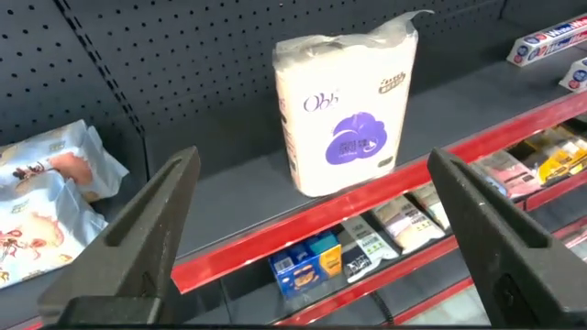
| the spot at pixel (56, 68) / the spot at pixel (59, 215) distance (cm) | 25.2 |
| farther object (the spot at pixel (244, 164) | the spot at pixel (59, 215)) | spot at pixel (244, 164) |
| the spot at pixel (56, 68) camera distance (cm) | 45.1 |
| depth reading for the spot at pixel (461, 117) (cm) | 51.2 |
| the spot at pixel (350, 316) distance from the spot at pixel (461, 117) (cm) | 83.5 |
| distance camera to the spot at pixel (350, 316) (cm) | 106.7 |
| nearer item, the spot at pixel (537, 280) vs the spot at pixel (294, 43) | spot at pixel (537, 280) |
